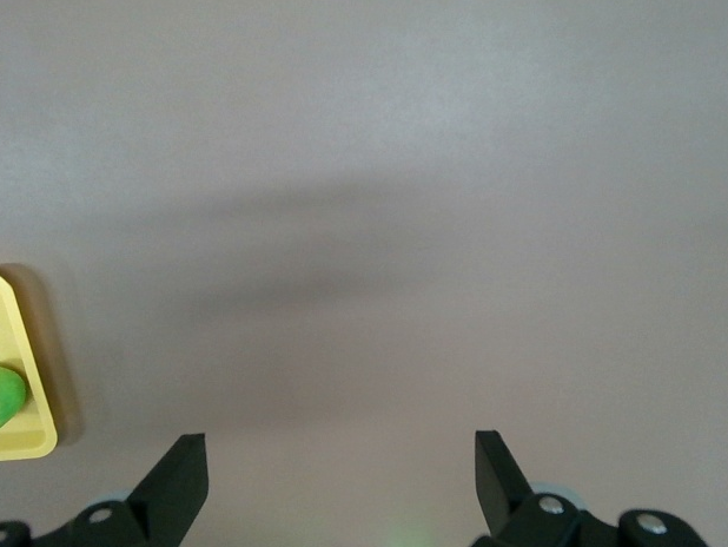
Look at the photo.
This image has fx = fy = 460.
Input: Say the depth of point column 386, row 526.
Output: 67.1 cm
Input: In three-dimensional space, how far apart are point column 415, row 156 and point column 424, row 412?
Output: 33.7 cm
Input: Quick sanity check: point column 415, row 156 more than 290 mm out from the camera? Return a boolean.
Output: True
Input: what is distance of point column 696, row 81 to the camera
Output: 49.9 cm
